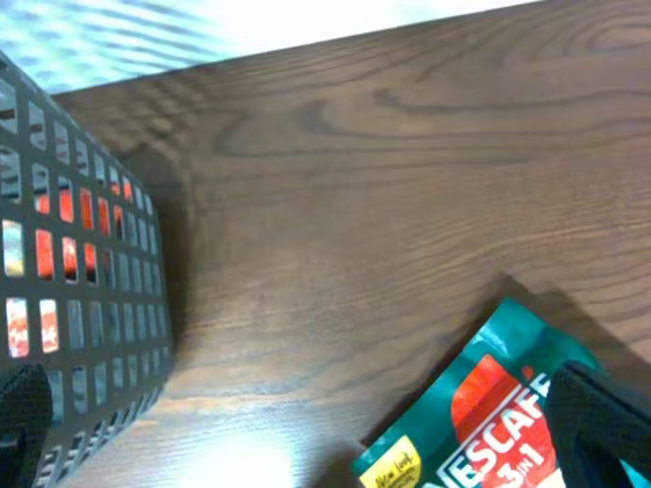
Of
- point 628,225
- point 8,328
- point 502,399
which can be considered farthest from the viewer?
point 628,225

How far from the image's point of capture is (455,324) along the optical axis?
15.69 inches

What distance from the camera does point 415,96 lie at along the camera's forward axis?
0.433 metres

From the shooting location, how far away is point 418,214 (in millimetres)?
416

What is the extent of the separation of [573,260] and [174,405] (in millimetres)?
388

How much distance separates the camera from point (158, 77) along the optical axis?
46.0cm

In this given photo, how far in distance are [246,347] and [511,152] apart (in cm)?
30.9

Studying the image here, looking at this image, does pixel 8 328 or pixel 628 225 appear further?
pixel 628 225

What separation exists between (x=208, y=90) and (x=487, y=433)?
1.328 ft

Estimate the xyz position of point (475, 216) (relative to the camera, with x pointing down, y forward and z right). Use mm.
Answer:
(-26, 411, 138)

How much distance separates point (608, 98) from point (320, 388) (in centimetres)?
37.8

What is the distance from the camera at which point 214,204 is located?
434 millimetres

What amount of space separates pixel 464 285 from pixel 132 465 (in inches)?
13.81

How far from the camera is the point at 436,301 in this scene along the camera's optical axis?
403mm

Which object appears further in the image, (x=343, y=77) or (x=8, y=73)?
(x=343, y=77)

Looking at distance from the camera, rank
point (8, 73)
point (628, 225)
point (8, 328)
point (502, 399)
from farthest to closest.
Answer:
point (628, 225) > point (502, 399) > point (8, 73) > point (8, 328)

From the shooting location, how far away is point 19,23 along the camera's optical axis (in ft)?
1.187

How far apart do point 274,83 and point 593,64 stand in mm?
306

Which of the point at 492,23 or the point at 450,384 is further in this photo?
the point at 492,23

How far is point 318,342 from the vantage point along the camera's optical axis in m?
0.406

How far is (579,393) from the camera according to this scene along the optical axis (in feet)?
0.280

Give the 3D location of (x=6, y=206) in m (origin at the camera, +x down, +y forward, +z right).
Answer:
(-0.015, 0.171, -0.129)

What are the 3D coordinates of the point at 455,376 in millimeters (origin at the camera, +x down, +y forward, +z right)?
(110, 369, 107)
